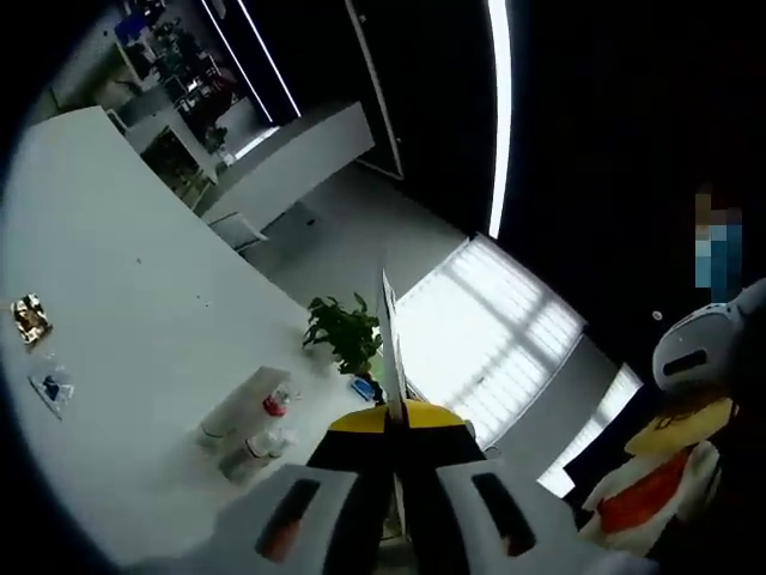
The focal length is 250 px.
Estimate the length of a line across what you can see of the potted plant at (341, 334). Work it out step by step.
True span ≈ 33.1 cm
Edge pixels: (337, 300), (346, 373)
Span in the image = √((346 − 337)² + (373 − 300)²) = 74 px
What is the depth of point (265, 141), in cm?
250.6
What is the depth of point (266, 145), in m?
2.441
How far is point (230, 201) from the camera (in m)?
2.306
